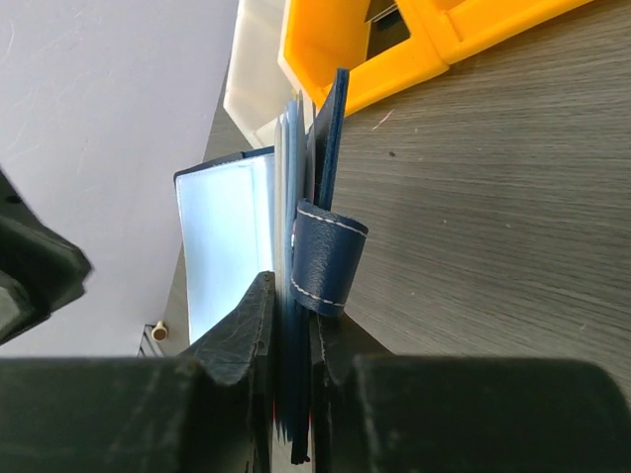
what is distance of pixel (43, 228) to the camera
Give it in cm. approx. 21 cm
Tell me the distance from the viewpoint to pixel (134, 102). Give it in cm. approx. 69 cm
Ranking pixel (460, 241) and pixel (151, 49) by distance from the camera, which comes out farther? pixel (151, 49)
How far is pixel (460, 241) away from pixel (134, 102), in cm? approx. 62 cm
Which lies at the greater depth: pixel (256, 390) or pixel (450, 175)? pixel (450, 175)
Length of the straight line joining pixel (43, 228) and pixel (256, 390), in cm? approx. 18 cm
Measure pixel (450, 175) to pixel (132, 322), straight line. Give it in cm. approx. 68 cm
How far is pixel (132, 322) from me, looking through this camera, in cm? approx. 77 cm
